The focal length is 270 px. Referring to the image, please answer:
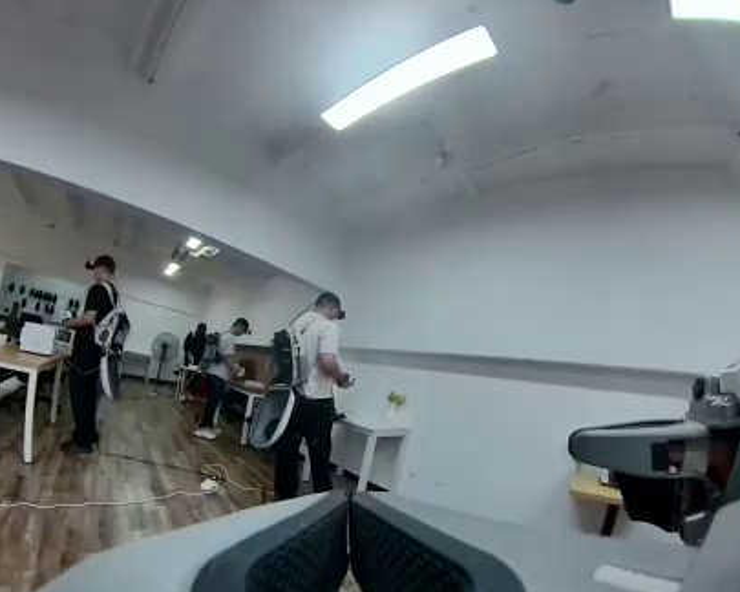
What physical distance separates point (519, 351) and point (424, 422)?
107.7 centimetres

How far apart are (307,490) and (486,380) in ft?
6.287

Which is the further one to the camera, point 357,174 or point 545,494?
point 357,174

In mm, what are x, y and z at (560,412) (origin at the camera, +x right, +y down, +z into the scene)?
(1443, 793, 1733)

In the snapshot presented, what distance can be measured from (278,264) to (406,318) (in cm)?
152.1

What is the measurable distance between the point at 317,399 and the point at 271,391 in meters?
0.361

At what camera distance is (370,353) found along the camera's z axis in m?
3.129

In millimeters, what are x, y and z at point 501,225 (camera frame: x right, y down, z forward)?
(1210, -680, 2500)

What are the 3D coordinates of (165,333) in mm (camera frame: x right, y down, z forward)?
(-4594, 662, 5234)

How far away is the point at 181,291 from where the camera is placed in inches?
219.95

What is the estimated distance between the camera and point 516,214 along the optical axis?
7.994ft

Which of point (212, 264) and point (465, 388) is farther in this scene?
point (212, 264)

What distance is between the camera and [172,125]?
2174mm

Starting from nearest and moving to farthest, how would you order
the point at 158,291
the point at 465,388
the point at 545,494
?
the point at 545,494
the point at 465,388
the point at 158,291

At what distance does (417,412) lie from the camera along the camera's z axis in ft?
8.133

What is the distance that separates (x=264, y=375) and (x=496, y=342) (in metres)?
3.988

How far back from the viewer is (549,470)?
1588mm

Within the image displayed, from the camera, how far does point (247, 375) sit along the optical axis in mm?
4985

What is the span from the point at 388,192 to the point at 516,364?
2.242m

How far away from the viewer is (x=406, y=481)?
2228 millimetres

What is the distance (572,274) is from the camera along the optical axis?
1948mm

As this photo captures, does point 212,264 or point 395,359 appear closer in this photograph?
point 395,359

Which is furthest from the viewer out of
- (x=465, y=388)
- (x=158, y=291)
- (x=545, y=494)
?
(x=158, y=291)
